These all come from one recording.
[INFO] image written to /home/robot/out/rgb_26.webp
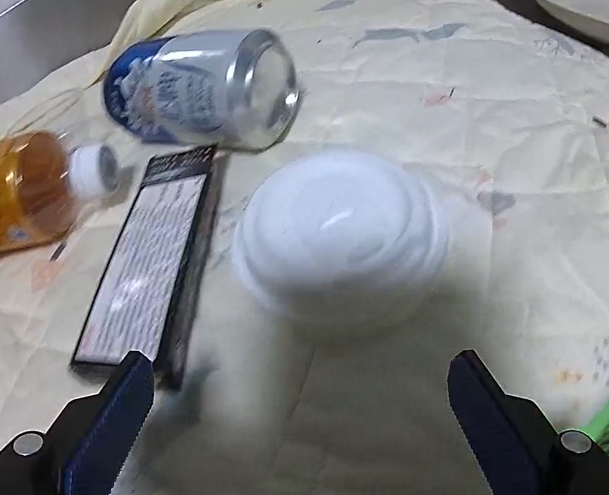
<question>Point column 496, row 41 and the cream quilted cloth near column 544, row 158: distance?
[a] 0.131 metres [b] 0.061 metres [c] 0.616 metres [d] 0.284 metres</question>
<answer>a</answer>
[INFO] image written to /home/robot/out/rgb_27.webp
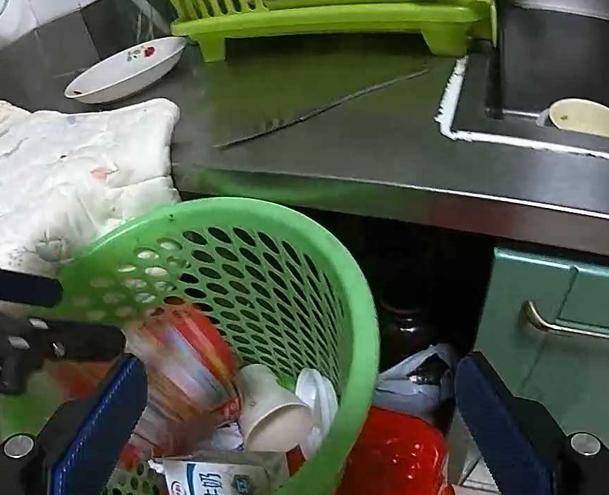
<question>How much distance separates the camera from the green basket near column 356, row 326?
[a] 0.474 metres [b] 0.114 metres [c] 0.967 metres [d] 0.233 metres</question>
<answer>d</answer>
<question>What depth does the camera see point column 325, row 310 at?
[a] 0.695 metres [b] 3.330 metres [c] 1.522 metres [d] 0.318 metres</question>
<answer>d</answer>
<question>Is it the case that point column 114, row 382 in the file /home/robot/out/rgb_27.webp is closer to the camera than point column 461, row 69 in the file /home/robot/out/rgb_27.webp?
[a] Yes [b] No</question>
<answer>a</answer>
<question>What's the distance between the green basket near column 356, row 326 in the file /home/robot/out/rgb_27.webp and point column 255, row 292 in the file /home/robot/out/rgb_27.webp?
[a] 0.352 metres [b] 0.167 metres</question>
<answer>b</answer>
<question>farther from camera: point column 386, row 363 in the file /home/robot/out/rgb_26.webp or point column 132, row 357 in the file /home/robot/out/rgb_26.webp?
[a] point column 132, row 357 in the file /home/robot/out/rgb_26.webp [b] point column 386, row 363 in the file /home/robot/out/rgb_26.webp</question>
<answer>b</answer>
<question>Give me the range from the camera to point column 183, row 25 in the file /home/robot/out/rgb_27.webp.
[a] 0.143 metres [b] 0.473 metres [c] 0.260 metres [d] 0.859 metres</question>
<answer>b</answer>
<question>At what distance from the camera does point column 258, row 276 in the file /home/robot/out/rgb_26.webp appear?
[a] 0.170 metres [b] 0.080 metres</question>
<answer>a</answer>
